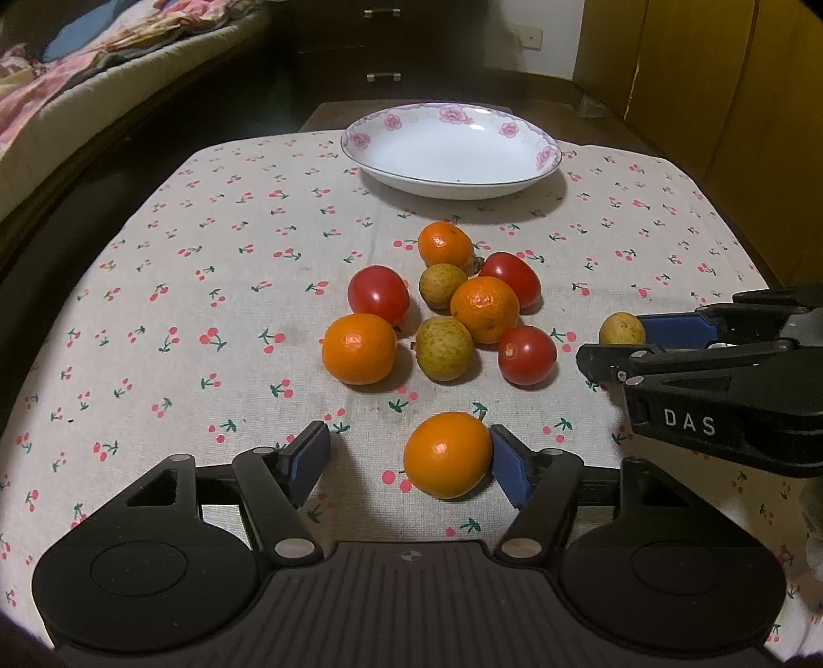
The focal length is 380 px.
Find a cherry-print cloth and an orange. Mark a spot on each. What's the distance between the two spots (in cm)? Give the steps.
Cherry-print cloth: pixel (184, 341), depth ~ 19.6 cm
Orange: pixel (447, 455), depth ~ 13.4 cm
Gap in the image plane ~ 15.0 cm
Depth gap = 19.6 - 13.4 = 6.2 cm
Distance = sqrt(gap in the image plane**2 + depth gap**2) = sqrt(15.0**2 + 6.2**2) = 16.2 cm
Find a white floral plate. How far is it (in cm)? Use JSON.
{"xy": [430, 149], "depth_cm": 32.7}
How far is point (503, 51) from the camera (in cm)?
108.3
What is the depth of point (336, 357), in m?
0.166
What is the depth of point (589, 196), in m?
0.295
